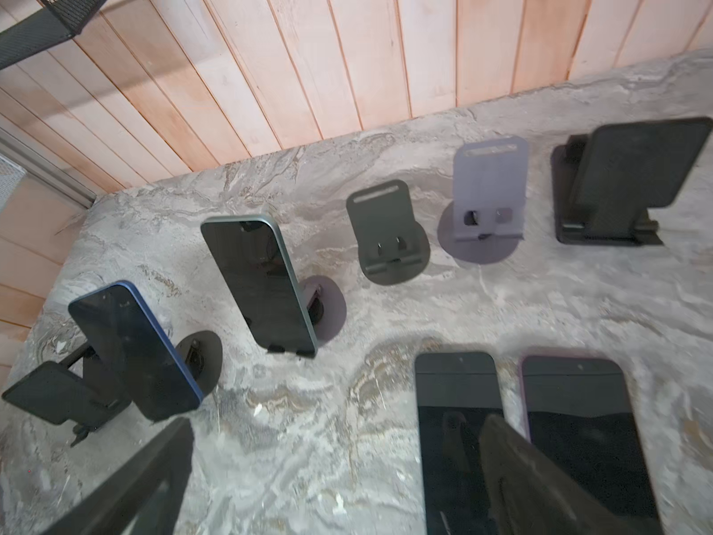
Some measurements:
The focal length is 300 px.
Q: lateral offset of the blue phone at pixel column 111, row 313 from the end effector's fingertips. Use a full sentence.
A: The lateral offset of the blue phone at pixel column 111, row 313 from the gripper fingertips is 22.0 centimeters left.
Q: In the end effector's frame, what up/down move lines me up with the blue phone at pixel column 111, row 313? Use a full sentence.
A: In the gripper frame, the vertical correction needed to align with the blue phone at pixel column 111, row 313 is 7.9 centimeters down.
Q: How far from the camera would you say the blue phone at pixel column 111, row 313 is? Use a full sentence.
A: The blue phone at pixel column 111, row 313 sits 28.7 centimeters from the camera.
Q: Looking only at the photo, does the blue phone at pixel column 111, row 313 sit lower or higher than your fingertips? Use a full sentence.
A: In the photo, the blue phone at pixel column 111, row 313 appears higher than the fingertips.
